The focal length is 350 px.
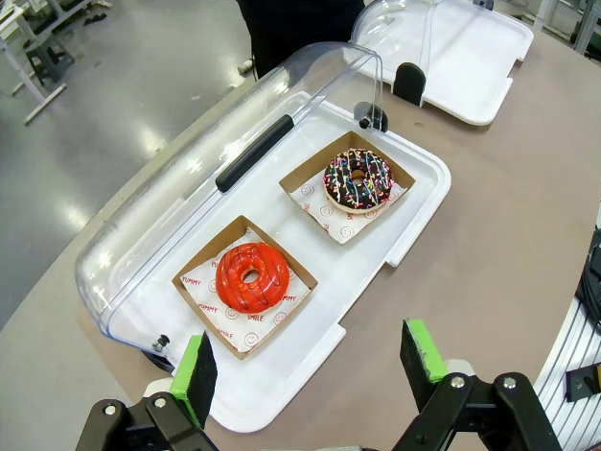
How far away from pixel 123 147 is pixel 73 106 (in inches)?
32.72

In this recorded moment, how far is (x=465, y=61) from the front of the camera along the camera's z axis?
0.595 m

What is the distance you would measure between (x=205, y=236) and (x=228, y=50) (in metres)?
2.069

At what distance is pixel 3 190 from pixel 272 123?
2621 millimetres

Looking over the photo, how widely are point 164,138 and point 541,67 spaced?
1786 mm

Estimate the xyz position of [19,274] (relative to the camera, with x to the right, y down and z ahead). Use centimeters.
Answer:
(-162.5, 28.2, 152.8)

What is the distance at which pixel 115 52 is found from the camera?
235.5 cm

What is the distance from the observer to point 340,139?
1.647 feet

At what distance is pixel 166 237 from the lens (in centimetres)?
29.0

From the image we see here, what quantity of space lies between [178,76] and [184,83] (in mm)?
113

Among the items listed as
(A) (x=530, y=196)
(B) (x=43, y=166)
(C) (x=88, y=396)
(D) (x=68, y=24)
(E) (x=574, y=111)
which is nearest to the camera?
(A) (x=530, y=196)

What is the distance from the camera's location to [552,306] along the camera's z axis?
385mm

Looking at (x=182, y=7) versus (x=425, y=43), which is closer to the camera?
(x=425, y=43)

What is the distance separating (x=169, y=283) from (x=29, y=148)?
98.26 inches

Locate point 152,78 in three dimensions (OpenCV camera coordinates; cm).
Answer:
(-100.8, -100.9, 208.8)

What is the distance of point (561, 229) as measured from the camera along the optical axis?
1.417 ft

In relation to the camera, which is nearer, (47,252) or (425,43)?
(425,43)

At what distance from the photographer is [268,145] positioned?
0.302 meters

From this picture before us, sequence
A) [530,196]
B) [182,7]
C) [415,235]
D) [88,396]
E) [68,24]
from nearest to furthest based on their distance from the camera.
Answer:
1. [415,235]
2. [530,196]
3. [88,396]
4. [182,7]
5. [68,24]

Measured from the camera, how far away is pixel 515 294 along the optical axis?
402 mm

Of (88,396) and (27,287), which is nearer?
(88,396)

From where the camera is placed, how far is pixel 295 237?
0.460 metres

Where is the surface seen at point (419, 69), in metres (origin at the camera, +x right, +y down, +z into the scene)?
(0.188, -0.247, 0.492)
